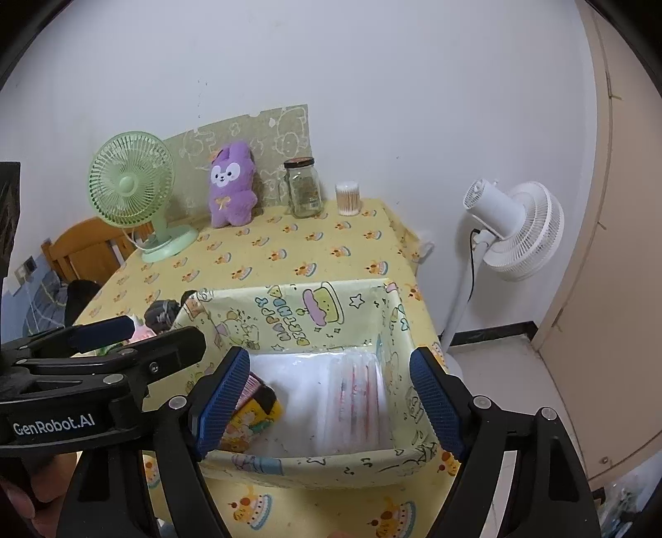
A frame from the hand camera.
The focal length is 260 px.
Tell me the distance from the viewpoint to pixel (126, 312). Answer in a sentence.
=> Pixel (126, 312) sits about 369 mm away.
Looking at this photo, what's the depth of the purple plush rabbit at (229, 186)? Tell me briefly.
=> 559 mm.
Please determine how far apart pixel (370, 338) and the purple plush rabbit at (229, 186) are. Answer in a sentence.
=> I get 513 mm.
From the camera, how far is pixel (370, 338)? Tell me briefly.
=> About 250 mm.
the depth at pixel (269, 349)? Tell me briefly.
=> About 257 mm.
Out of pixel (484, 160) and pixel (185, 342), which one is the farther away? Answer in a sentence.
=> Pixel (484, 160) is further away.
